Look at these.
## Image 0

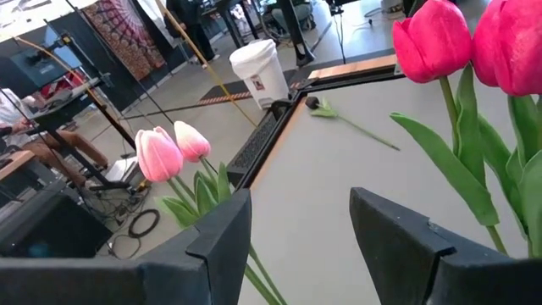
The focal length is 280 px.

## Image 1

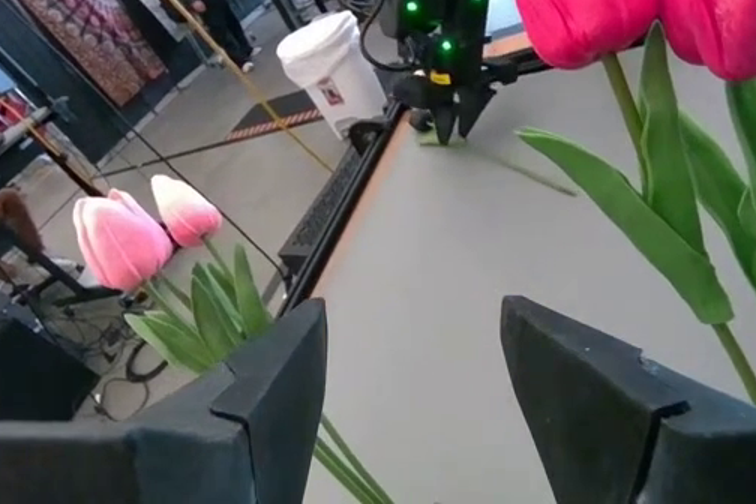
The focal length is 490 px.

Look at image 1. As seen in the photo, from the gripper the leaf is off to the right.
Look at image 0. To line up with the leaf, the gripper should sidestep right.
